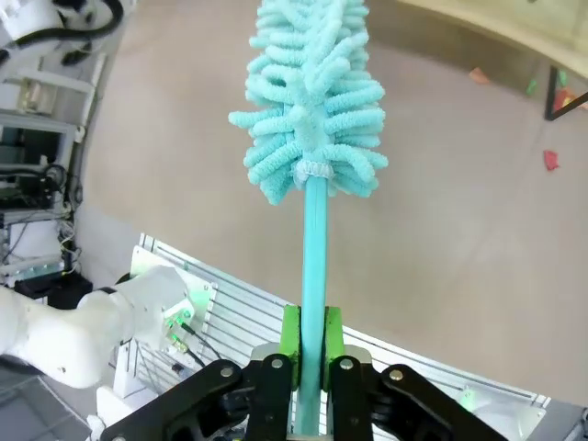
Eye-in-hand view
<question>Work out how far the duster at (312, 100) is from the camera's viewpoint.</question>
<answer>around 12.6 cm</answer>
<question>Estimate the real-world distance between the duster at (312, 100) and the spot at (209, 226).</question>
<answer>around 44.1 cm</answer>
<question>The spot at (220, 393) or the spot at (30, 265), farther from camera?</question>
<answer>the spot at (30, 265)</answer>
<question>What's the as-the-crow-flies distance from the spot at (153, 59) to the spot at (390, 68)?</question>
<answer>around 43.8 cm</answer>
